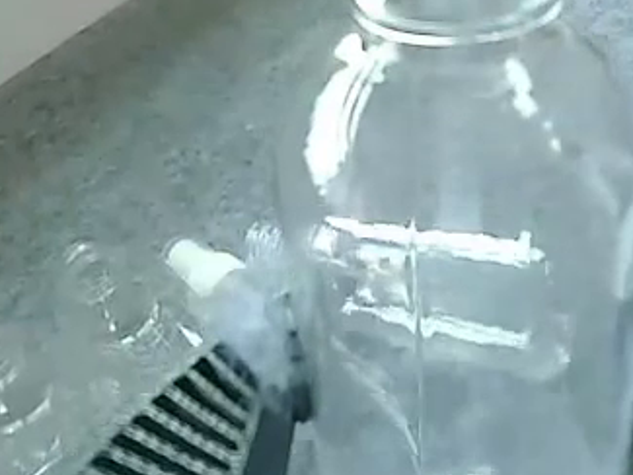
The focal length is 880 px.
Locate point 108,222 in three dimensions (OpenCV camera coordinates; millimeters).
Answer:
(-87, -6, 371)

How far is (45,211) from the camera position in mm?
393

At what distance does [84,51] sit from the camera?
19.89 inches

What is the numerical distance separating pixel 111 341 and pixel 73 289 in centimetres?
4.0

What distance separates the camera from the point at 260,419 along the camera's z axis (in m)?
0.111

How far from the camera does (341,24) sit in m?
0.443

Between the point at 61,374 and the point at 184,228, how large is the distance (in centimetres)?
7.4

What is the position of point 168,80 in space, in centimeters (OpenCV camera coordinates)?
(-7.6, -8.1, 45.0)

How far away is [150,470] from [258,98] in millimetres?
327

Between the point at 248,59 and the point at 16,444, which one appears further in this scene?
the point at 248,59

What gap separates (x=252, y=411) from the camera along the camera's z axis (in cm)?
11.1

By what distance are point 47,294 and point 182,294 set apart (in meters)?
0.060

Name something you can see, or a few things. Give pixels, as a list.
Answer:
- open bottle (458, 193)

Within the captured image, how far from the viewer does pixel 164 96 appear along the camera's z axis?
43.9 centimetres

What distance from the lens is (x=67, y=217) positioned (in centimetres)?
38.3

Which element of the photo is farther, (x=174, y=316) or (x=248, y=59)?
(x=248, y=59)

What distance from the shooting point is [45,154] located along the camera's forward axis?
43.0 centimetres
